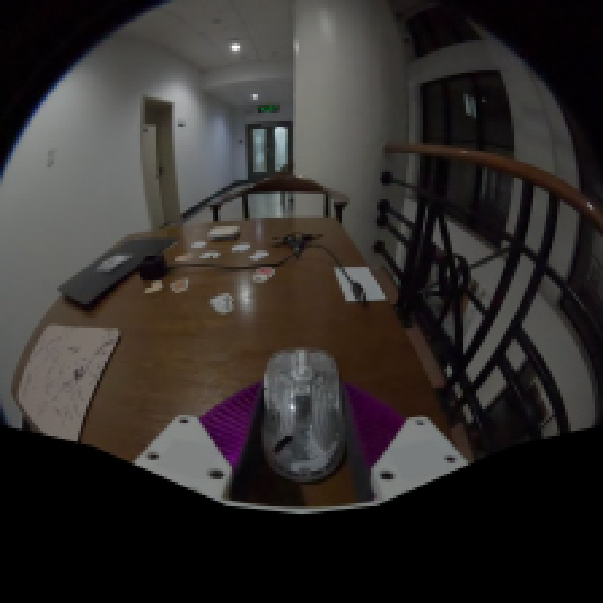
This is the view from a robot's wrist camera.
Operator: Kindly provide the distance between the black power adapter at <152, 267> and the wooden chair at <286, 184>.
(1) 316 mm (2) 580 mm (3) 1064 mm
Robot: 3
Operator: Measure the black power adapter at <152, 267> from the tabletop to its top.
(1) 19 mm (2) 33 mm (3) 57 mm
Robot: 2
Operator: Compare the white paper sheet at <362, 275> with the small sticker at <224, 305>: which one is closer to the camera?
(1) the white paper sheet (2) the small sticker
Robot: 2
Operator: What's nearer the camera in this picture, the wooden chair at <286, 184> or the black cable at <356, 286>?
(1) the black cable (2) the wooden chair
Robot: 1
